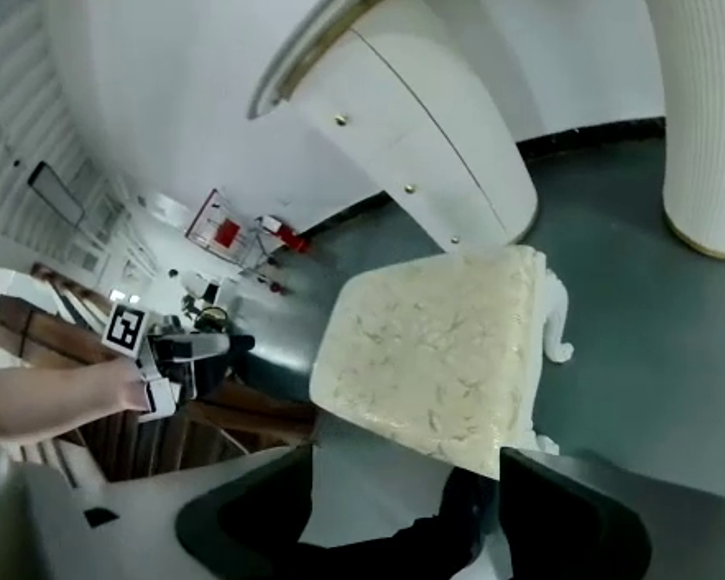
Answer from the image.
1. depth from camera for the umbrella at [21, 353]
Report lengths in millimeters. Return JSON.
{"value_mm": null}
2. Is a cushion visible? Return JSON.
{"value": true}
